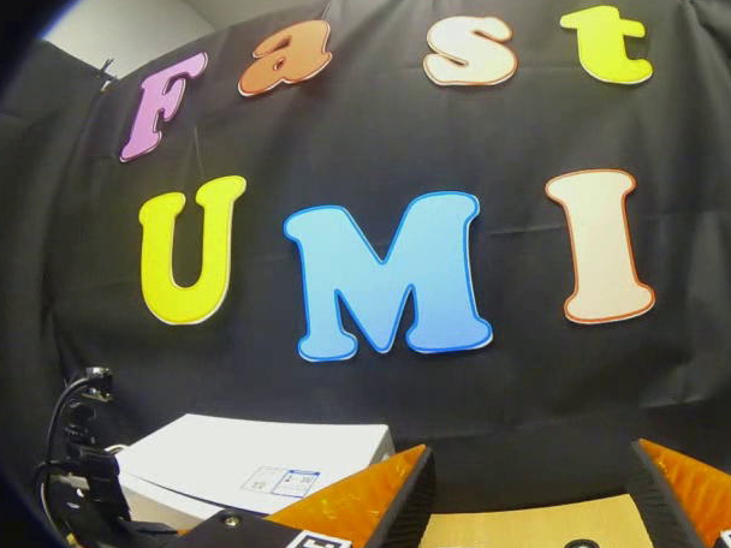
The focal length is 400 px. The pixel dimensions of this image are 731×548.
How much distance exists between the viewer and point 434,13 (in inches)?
26.45

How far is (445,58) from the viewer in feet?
2.13

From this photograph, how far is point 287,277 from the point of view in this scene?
683 millimetres

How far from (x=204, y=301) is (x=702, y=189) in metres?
0.99

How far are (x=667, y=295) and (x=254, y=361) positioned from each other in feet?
2.52

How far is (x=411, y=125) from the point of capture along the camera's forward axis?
2.136 feet

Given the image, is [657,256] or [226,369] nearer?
[657,256]

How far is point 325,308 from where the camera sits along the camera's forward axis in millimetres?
662

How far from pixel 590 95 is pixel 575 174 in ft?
0.69

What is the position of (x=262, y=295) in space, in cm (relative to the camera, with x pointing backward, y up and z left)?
(-69.3, -4.0, 19.4)

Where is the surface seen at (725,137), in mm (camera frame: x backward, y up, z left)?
(-451, 332, -651)

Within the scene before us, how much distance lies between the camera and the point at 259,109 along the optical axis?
730mm

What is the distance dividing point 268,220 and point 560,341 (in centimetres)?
57.4

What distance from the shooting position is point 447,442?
59.2 centimetres

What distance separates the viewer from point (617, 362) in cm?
52.7

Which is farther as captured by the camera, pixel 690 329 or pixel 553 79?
pixel 553 79

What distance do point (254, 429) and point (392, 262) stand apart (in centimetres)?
38.6

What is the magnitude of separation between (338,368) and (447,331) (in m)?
0.20

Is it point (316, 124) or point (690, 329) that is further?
point (316, 124)

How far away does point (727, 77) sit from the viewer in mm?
430

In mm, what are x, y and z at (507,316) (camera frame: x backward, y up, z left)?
(-586, -79, -229)
